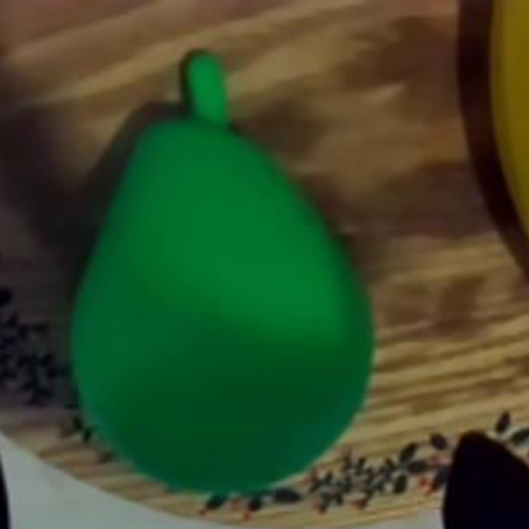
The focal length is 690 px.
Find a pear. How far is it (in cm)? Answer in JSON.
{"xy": [222, 319], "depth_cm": 14.7}
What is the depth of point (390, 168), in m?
0.176
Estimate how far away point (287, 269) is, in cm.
14.9
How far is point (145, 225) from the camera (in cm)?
14.8
